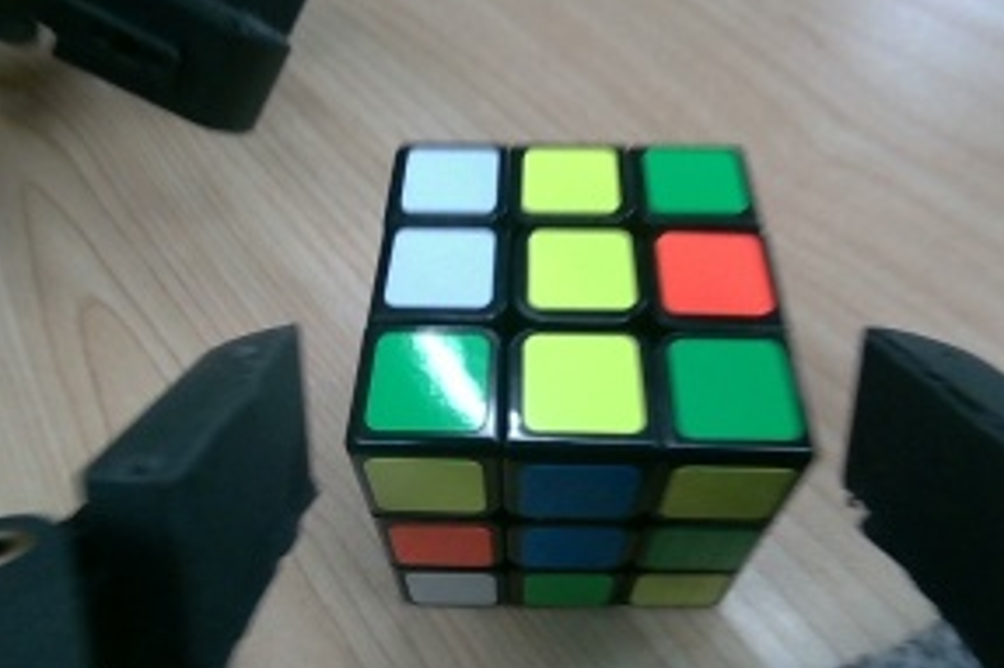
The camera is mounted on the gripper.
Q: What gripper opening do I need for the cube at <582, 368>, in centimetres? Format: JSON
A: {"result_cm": 5.3}
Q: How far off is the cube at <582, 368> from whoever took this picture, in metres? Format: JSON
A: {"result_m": 0.093}
